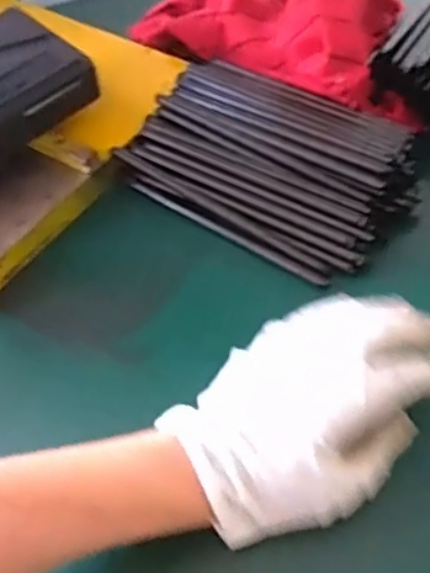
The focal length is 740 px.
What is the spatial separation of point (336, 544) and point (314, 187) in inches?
8.77

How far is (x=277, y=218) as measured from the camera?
47.9cm

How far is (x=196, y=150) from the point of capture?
51.1cm

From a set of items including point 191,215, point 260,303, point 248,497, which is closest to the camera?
point 248,497

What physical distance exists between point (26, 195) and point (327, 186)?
0.660ft

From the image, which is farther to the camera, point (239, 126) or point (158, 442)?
point (239, 126)

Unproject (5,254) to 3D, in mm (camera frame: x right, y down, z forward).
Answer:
(-132, -20, 483)

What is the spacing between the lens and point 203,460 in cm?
34.4

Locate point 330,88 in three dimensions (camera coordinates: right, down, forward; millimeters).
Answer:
(78, -132, 497)

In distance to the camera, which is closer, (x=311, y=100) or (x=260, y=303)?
(x=260, y=303)

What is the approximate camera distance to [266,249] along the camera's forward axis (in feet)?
1.543

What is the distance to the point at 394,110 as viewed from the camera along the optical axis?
514 mm

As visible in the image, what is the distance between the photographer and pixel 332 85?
0.497 m

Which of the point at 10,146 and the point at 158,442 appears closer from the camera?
the point at 158,442

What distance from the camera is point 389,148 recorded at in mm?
471

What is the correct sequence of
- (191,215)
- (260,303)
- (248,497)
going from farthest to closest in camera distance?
(191,215) > (260,303) > (248,497)

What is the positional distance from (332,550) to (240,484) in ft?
0.221

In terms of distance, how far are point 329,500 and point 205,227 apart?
0.212 meters

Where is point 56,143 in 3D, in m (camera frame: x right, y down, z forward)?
(-0.108, -0.097, 0.520)

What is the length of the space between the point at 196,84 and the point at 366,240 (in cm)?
17.3

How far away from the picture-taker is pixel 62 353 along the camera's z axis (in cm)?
45.9

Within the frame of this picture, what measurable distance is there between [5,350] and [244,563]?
204 millimetres

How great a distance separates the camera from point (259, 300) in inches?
17.77
